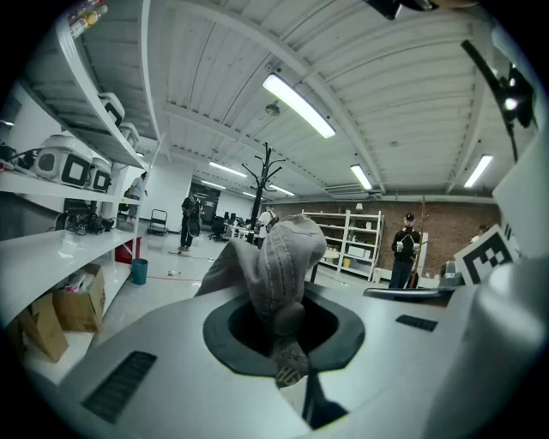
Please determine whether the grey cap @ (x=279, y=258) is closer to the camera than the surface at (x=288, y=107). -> yes
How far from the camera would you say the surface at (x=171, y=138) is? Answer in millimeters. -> Looks like 2642 millimeters.
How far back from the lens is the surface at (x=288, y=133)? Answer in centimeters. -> That's 223.4 centimeters.
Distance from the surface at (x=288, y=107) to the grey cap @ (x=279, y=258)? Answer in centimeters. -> Close to 231.3 centimeters.
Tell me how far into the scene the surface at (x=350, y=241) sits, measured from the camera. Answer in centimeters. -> The surface at (x=350, y=241) sits about 351.4 centimeters away.
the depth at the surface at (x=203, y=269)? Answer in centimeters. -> Maybe 209.7 centimeters.
